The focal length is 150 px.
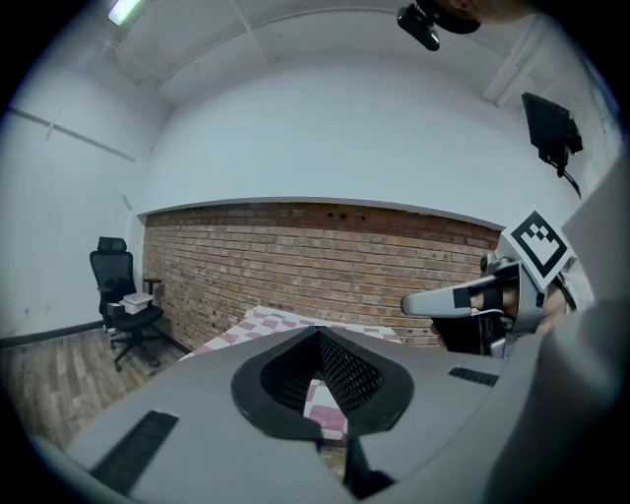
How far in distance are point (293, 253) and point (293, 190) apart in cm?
36.7

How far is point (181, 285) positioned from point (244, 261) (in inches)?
31.27

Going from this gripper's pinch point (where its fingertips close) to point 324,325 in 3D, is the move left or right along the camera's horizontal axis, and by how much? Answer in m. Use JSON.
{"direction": "right", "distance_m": 0.043}

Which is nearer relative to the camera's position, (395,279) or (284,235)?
(395,279)

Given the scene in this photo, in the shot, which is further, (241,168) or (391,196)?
(241,168)

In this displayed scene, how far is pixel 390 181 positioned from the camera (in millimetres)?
671

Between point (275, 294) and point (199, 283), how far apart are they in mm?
711

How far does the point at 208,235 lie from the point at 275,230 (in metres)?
0.60

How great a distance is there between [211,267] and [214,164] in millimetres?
777

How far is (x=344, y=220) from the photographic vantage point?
0.85 meters

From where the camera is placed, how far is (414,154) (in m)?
0.64

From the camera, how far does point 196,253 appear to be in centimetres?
104.9

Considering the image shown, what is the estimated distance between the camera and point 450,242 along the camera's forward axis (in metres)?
0.73

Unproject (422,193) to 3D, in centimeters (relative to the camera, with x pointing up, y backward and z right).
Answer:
(30.8, -64.1, 55.4)

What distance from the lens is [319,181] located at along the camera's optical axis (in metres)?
0.74

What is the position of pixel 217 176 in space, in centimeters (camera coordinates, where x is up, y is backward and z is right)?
(53.7, -86.9, -69.0)

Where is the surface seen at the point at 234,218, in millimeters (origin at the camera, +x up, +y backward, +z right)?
(252, -985, -581)

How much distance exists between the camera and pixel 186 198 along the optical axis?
925 mm

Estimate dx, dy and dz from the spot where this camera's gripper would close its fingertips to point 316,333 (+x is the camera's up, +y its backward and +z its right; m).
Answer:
(-0.007, 0.007, -0.007)

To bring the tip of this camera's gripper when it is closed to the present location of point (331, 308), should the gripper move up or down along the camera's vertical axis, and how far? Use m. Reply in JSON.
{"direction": "down", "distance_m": 0.276}

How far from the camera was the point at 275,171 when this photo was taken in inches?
30.90

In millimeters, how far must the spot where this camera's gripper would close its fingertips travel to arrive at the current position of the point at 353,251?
758

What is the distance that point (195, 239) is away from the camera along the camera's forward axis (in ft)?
3.47

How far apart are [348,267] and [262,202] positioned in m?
0.65
